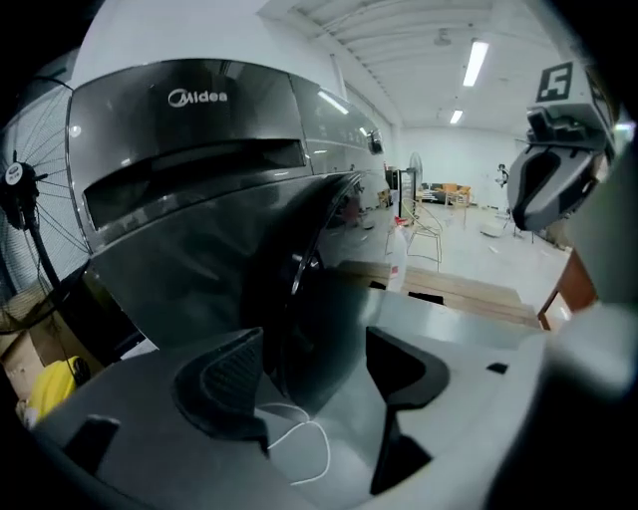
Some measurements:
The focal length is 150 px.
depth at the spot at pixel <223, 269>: 111 millimeters.
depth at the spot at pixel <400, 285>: 1004 millimeters.
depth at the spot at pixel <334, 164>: 189 millimeters.
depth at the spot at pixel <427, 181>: 4413 millimeters.
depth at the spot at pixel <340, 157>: 197 millimeters.
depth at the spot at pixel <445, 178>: 3986 millimeters.
